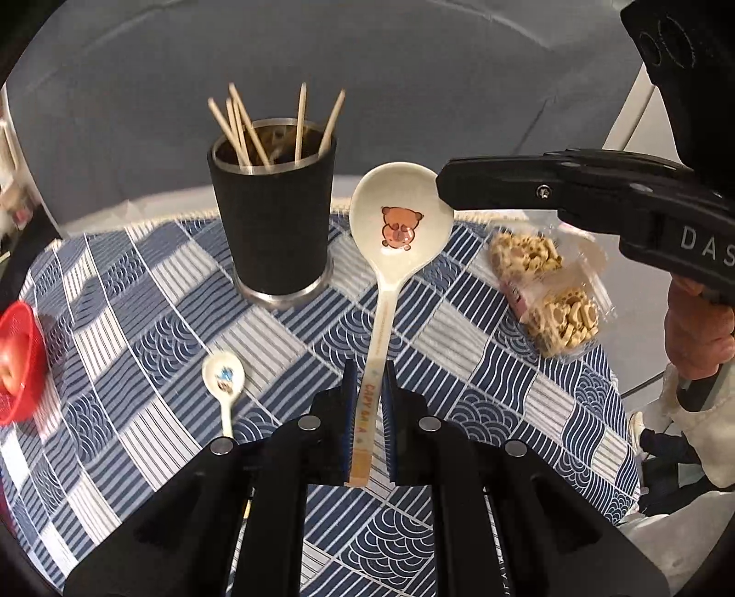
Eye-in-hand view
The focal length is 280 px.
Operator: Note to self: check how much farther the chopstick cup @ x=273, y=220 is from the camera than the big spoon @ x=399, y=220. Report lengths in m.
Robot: 0.090
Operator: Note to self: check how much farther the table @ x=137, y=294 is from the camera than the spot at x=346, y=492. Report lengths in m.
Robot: 0.063
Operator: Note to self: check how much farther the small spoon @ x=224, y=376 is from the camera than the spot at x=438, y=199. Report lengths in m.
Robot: 0.130
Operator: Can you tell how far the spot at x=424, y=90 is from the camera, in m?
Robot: 0.307
